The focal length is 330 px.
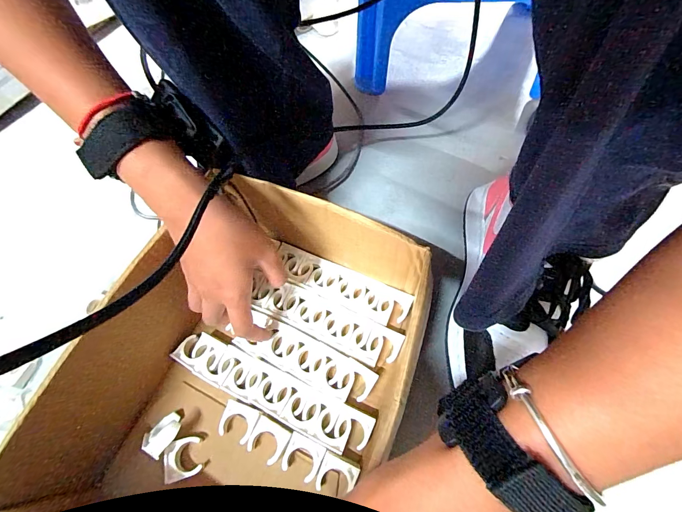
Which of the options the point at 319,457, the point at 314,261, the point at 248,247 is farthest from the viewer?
the point at 314,261

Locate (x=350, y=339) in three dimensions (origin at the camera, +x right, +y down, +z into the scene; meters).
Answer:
(0.009, 0.084, 0.337)

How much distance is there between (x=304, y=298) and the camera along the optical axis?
360mm

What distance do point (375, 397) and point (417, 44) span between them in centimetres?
56.4

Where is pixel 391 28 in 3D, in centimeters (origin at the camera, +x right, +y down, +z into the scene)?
(6.8, -30.4, 44.8)

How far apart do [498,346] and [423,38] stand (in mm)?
544

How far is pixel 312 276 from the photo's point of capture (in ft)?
1.212

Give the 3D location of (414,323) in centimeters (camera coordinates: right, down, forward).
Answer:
(5.1, 4.7, 23.3)

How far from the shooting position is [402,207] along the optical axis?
1.392 feet

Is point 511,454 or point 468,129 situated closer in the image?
point 511,454

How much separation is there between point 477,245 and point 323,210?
0.522 ft

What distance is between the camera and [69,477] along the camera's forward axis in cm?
27.5

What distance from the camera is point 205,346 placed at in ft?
1.140

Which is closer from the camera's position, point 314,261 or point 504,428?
point 504,428

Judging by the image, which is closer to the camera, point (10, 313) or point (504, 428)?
point (504, 428)

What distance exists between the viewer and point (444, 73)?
54.4 cm

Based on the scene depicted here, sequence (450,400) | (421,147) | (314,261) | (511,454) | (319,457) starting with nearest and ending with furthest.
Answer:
1. (511,454)
2. (450,400)
3. (319,457)
4. (314,261)
5. (421,147)

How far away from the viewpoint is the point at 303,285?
1.199ft

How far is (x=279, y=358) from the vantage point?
335 mm

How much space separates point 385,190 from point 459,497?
0.357 meters

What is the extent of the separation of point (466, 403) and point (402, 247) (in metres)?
0.144

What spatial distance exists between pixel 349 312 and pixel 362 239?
89 millimetres

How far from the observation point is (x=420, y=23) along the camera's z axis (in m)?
0.584
